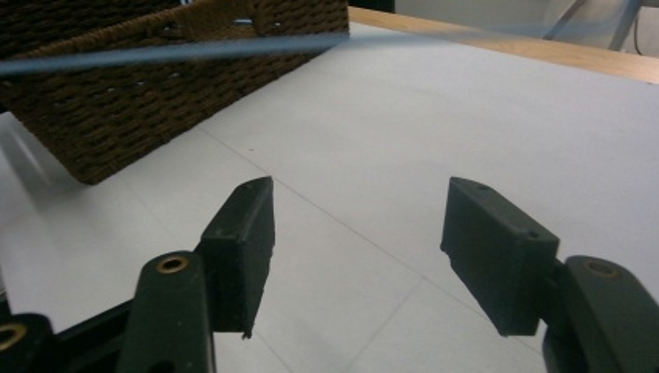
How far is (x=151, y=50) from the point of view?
30.1 centimetres

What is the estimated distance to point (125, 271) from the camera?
243mm

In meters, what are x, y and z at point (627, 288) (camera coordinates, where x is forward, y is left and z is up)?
(0.059, -0.052, -0.018)

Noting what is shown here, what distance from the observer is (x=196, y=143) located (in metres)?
0.343

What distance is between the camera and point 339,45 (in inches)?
18.01

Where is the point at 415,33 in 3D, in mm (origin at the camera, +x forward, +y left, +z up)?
(495, -128, 224)

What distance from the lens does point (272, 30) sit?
38.1 cm

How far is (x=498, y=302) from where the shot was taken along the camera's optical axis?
0.076 metres

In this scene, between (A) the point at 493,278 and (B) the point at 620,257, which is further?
(B) the point at 620,257

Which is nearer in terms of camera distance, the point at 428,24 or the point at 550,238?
the point at 550,238

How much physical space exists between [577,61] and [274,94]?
14.05 inches

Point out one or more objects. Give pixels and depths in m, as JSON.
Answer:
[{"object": "basket", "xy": [117, 100], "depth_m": 0.302}]

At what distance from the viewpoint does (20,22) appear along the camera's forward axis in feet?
1.360

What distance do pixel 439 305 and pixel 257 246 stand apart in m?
0.150

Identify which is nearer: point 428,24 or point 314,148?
point 314,148

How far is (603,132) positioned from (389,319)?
0.241 meters

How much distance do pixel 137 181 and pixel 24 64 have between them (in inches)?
4.61

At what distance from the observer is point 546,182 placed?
24.7cm
